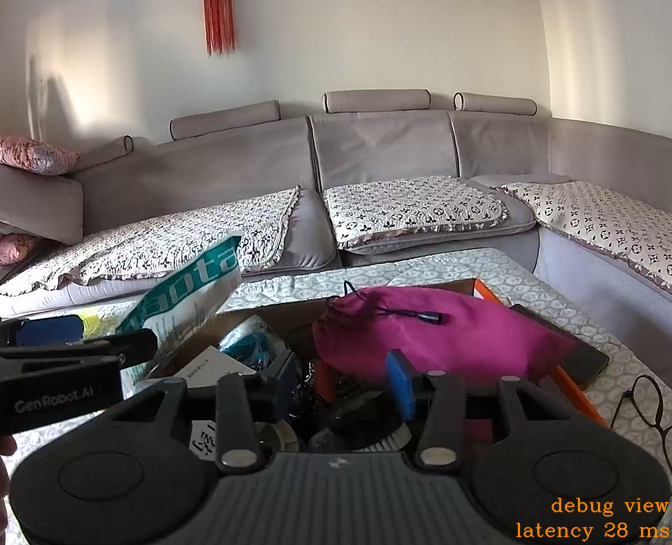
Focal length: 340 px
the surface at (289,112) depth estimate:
126.9 cm.
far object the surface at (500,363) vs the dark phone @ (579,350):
The dark phone @ (579,350).
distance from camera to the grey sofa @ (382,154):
131.0 cm.
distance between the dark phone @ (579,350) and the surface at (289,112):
132.4 cm.
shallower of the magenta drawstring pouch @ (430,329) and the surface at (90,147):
The magenta drawstring pouch @ (430,329).
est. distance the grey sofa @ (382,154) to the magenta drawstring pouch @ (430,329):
127.6 cm.
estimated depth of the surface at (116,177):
117.1 cm.
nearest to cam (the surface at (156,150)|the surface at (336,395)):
The surface at (336,395).
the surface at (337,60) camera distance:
120.7 cm.
